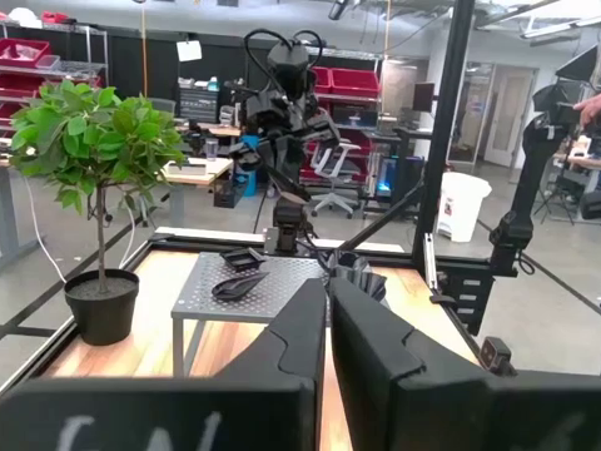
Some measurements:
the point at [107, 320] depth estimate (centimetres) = 66
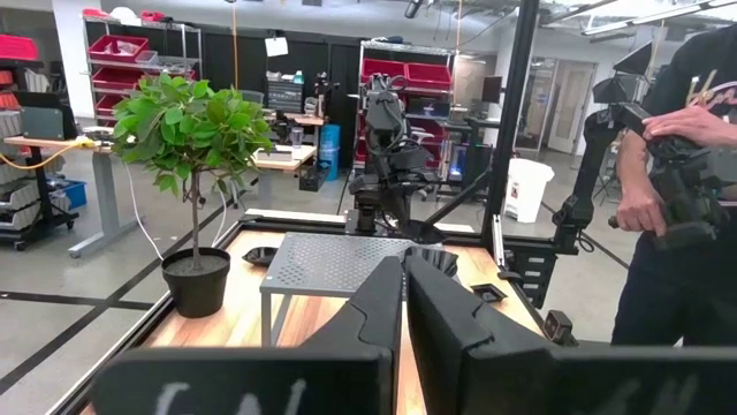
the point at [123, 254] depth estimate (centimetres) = 256
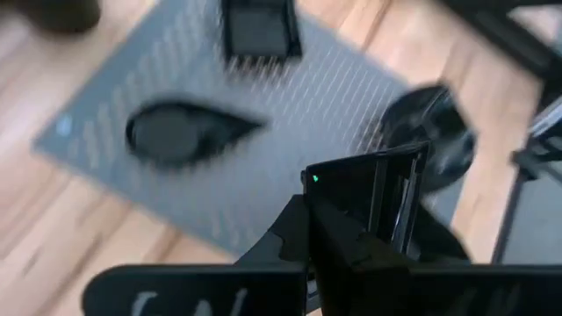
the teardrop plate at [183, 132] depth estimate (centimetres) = 20
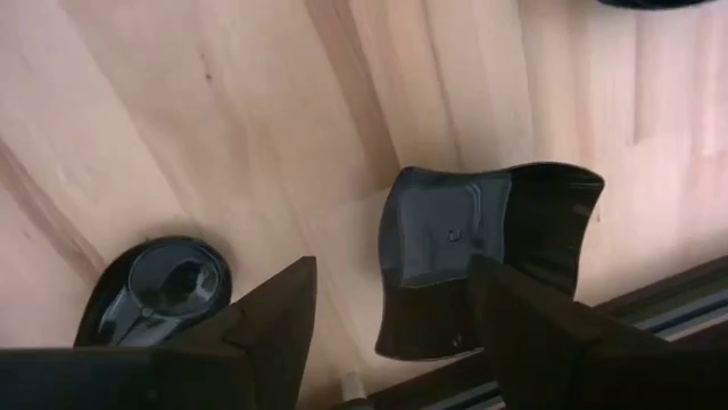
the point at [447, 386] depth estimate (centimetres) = 20
